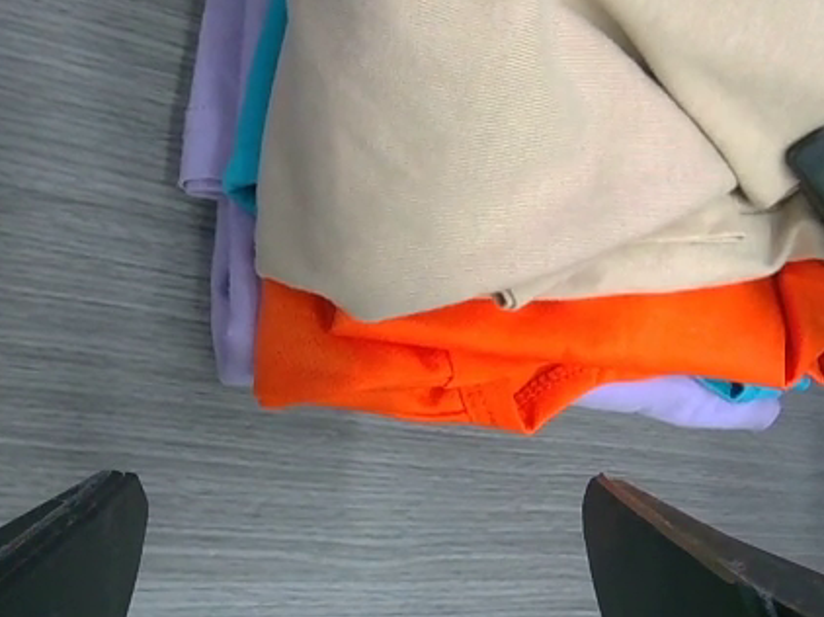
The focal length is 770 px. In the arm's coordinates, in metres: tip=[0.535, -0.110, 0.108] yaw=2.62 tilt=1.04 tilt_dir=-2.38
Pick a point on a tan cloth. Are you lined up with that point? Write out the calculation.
Tan cloth: pixel (477, 135)
Going straight down, the gripper lands at: (236, 489)
Offset right in the image ≈ 0.027 m
Offset up in the image ≈ 0.078 m
Image right, in the arm's axes = (cos(yaw), sin(yaw)) = (cos(2.62), sin(2.62)) = (-0.867, 0.498)
Image up, in the arm's axes = (-sin(yaw), cos(yaw)) = (-0.498, -0.867)
Move = offset right * image right + offset up * image up = 0.027 * (-0.867, 0.498) + 0.078 * (-0.498, -0.867) = (-0.062, -0.054) m
Goal = tip + move = (0.535, -0.110) + (-0.062, -0.054) = (0.473, -0.164) m
Length of the move = sqrt((-0.062)^2 + (-0.054)^2) = 0.082 m
Lined up (within 0.02 m)? 0.082 >= 0.02, so no
